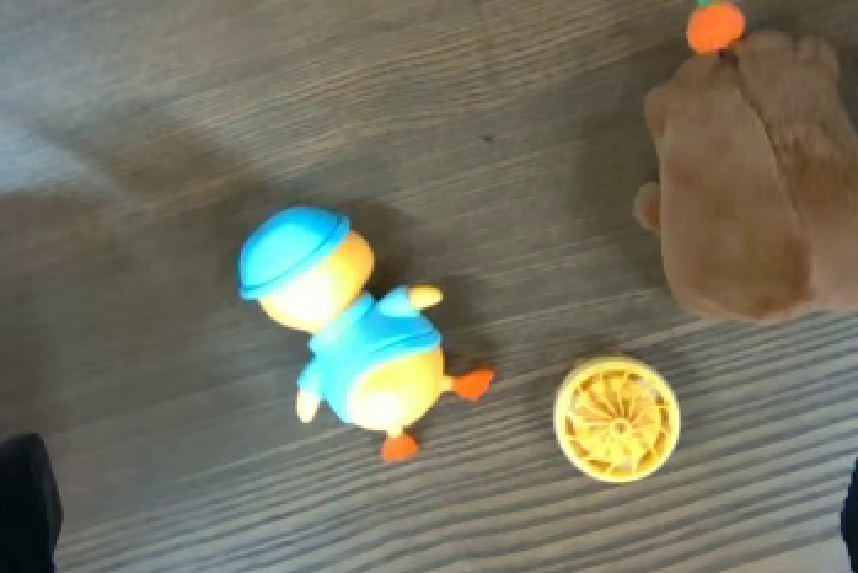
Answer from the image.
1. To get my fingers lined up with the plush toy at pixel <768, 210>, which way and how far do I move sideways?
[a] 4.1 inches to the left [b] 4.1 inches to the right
b
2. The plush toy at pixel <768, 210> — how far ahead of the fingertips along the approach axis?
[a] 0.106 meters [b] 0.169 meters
b
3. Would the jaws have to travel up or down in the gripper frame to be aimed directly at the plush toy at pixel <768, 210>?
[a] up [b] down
b
